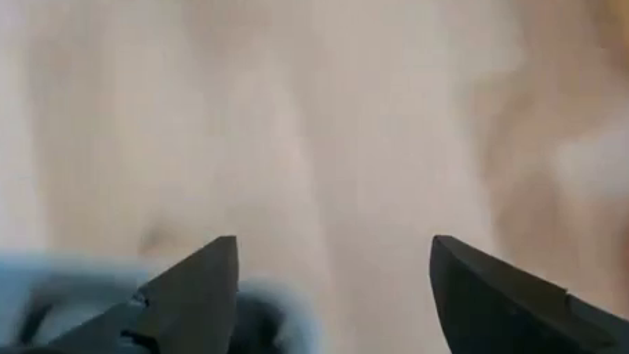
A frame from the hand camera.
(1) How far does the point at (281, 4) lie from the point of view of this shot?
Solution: about 26.1 cm
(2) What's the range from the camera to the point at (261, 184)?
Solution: about 24.2 cm
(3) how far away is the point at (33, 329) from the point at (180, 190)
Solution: about 10.1 cm
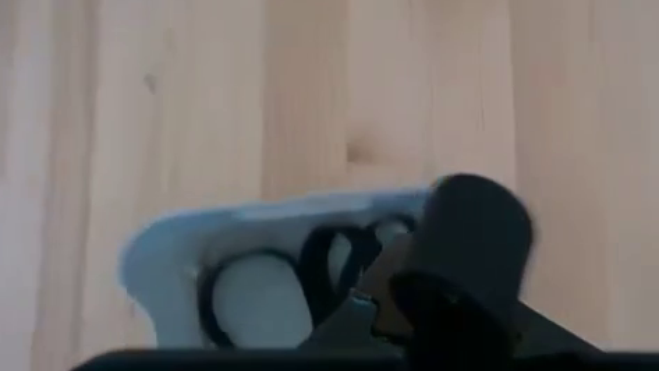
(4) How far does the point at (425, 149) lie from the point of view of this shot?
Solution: about 24.7 cm
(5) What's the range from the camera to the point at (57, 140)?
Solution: about 26.6 cm
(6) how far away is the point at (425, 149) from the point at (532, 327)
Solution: about 19.2 cm
